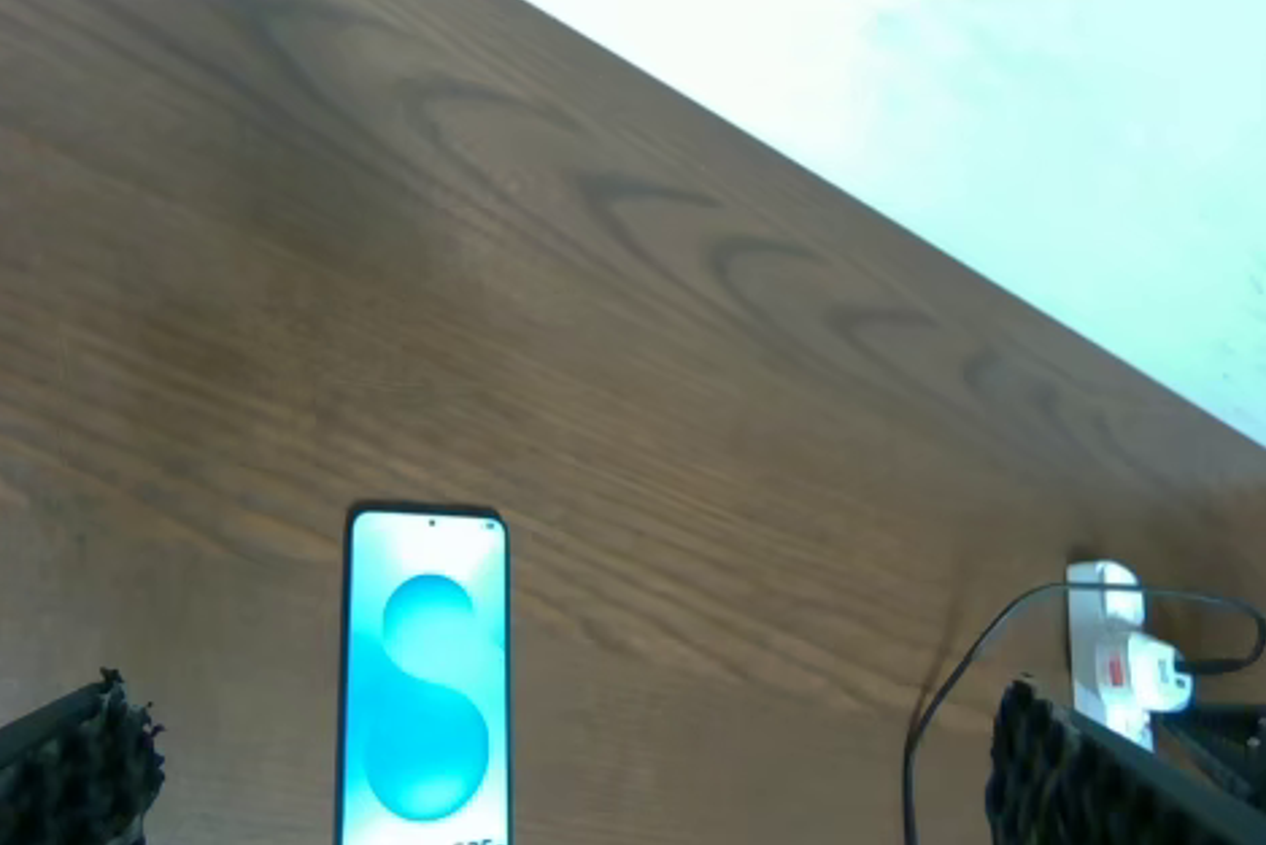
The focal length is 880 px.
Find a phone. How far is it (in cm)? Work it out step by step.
Pixel: (422, 762)
Edges: (341, 701), (508, 701)
Size in pixels = 508 - 341 = 167 px
True size: about 7.4 cm
Distance from the camera = focal length * true size / size in pixels = 880 * 7.4 / 167 = 39.0 cm
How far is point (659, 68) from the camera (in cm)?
54.2
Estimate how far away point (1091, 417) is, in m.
0.726
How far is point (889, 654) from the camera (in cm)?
53.5
